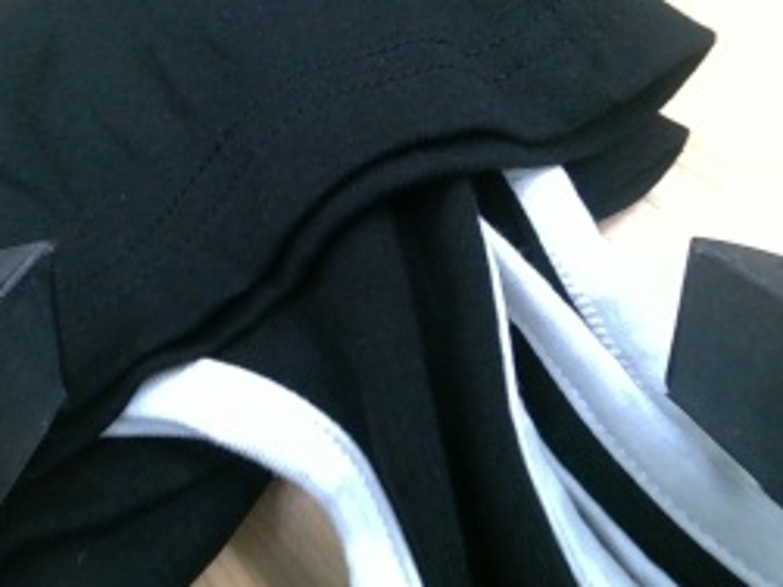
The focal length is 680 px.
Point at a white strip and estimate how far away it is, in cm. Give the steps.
Location: (210, 401)
Edges: (148, 381), (407, 543)
Span in pixels = sqrt((407 - 148)^2 + (543 - 381)^2) = 305 px
Physical span: about 3.9 cm
Depth = focal length * physical span / span in pixels = 680 * 3.9 / 305 = 8.7 cm
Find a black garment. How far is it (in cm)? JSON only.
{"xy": [219, 101], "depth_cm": 10.8}
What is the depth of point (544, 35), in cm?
11.5
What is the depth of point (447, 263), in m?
0.087
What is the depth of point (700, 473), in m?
0.084
